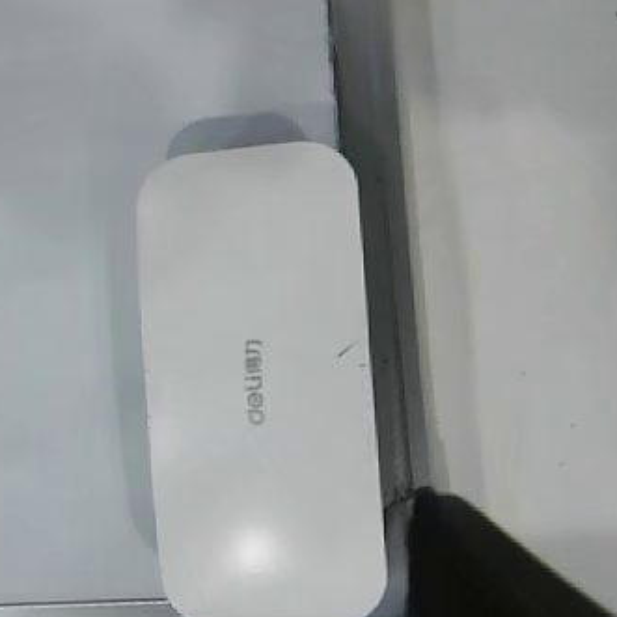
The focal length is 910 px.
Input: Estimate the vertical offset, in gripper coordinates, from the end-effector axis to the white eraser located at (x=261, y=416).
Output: 1.6 in down
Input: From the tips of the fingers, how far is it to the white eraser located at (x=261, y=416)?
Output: about 5.0 in
